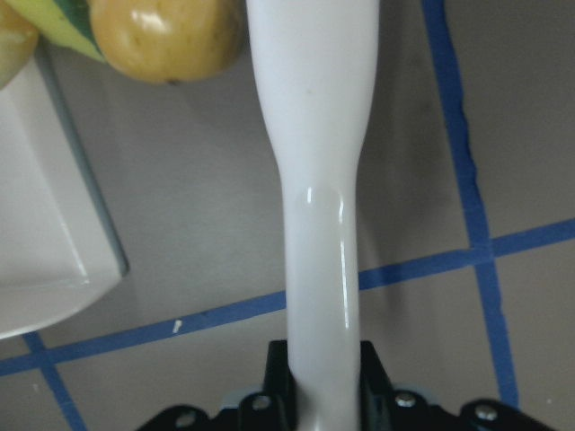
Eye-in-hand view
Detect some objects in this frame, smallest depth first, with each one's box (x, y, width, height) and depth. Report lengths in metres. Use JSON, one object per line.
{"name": "yellow toy fruit", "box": [90, 0, 153, 84], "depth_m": 0.150}
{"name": "yellow toy fruit", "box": [0, 0, 39, 89], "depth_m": 0.169}
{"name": "white tray", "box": [0, 51, 126, 288], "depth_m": 0.210}

